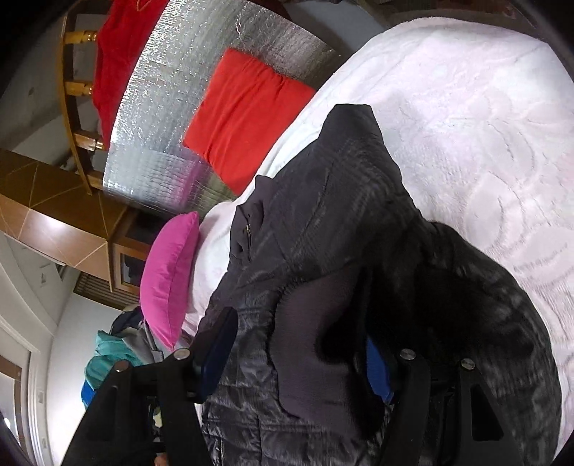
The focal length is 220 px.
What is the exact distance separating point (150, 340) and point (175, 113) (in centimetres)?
89.9

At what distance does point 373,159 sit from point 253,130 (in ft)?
1.68

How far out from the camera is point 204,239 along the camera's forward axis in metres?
0.57

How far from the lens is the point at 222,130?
1.925ft

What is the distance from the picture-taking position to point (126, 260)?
842mm

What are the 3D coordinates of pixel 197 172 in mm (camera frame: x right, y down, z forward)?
(-391, -334, 830)

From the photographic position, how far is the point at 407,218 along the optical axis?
11.1cm

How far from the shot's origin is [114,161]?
2.133ft

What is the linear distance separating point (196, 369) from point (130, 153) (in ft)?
3.16

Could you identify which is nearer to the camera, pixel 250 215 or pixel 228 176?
pixel 250 215

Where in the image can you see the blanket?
(466, 125)

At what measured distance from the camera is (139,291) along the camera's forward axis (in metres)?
1.03

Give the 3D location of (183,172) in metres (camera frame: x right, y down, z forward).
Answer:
(-0.451, -0.332, 0.809)

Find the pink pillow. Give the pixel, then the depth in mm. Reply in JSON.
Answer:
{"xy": [169, 272], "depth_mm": 507}

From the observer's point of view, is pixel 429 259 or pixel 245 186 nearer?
pixel 429 259

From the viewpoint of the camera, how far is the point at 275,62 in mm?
530

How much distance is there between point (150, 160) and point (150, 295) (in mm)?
565

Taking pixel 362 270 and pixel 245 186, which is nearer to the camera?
pixel 362 270

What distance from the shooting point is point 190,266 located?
565mm
